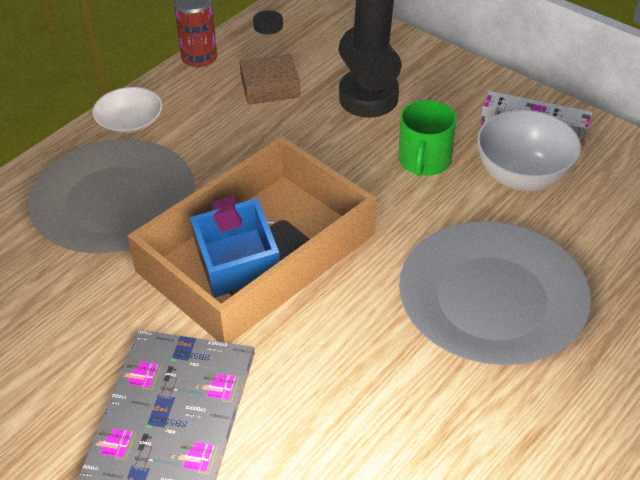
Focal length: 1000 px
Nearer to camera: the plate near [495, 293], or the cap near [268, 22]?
plate
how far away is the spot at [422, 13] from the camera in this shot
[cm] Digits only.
188
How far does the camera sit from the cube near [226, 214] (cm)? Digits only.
142
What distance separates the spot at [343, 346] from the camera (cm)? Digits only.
137
